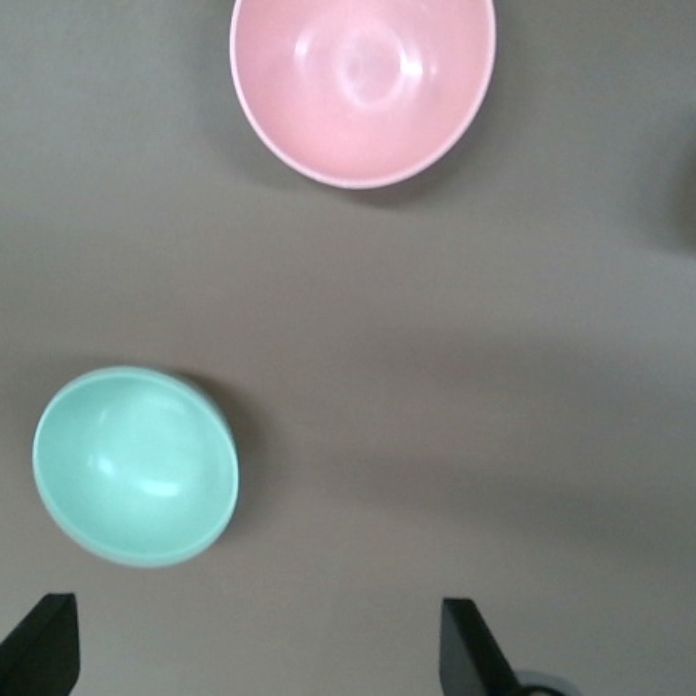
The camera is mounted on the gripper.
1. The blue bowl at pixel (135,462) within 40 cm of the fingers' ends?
Yep.
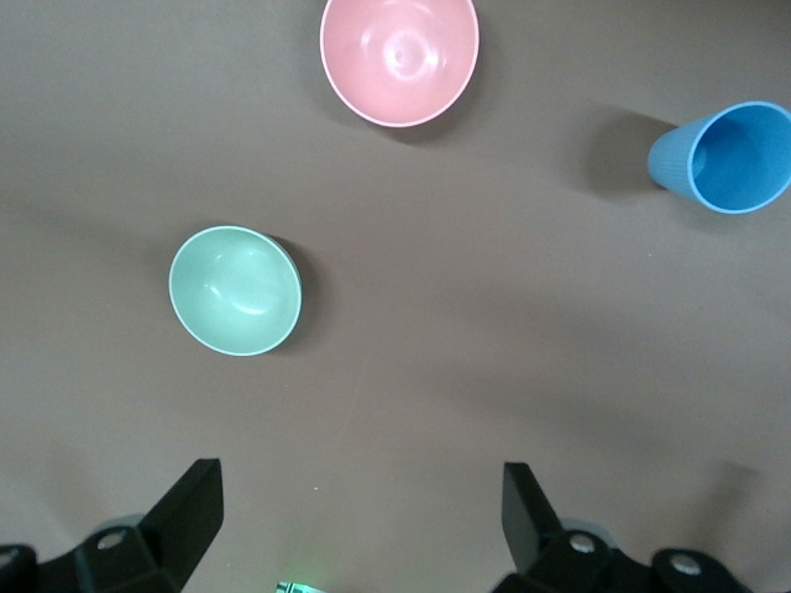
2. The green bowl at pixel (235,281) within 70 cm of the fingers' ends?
Yep.
